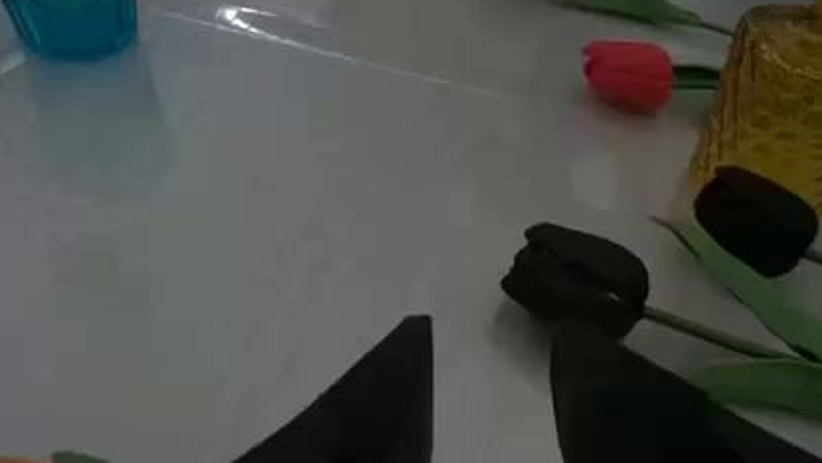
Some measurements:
Hey, quick one: is the red flower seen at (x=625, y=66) or the black bud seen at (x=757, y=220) closer to the gripper's fingertips?
Answer:
The black bud.
Judging by the photo, are the gripper fingertips left of the leaf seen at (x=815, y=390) or right of it?
Answer:
Left.
To get the leaf over to the red flower, would it have to move closer to the camera or farther from the camera?
Answer:
Farther.
Which direction on screen, down or up, brings the black bud to the leaf?
Answer:
Down.
